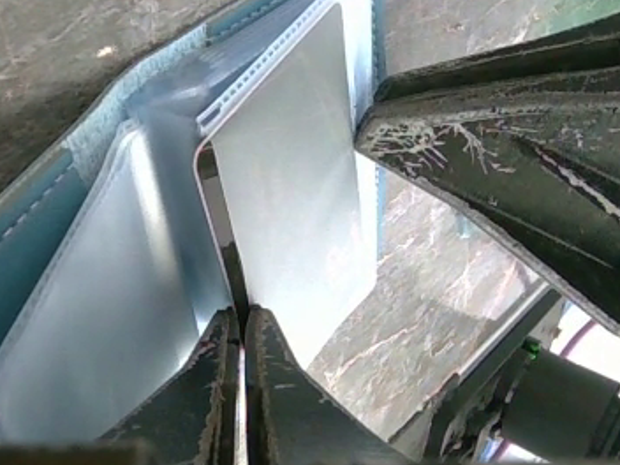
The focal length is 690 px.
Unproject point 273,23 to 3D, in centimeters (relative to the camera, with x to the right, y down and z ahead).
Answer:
(-0.7, -4.0, 13.4)

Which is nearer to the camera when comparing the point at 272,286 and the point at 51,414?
the point at 51,414

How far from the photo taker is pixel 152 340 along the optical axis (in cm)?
13.1

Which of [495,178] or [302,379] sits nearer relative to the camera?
[302,379]

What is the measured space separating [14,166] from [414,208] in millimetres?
165

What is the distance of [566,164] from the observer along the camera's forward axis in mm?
152

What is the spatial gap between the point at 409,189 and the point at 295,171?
9.8 cm

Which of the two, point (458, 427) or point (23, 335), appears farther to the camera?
point (458, 427)

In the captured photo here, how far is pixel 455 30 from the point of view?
0.223 metres

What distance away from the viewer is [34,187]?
0.108 meters

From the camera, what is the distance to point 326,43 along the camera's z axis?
143 millimetres

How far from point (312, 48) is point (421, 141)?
0.119 feet

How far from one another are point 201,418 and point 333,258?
0.095 metres

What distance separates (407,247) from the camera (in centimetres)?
25.5

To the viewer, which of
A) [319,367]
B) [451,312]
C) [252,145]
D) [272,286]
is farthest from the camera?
[451,312]

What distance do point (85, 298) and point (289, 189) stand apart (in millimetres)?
51

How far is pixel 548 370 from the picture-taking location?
1.398 ft

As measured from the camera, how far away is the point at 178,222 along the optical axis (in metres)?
0.127

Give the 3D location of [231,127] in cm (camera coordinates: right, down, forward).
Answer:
(-1.4, -1.9, 12.2)

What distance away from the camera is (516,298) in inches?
16.98

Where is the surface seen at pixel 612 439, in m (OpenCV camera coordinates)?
(0.166, 0.114, 0.393)

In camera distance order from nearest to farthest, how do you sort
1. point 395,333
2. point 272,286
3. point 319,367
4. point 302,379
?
point 302,379 → point 272,286 → point 319,367 → point 395,333

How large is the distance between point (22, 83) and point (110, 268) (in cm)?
3.4
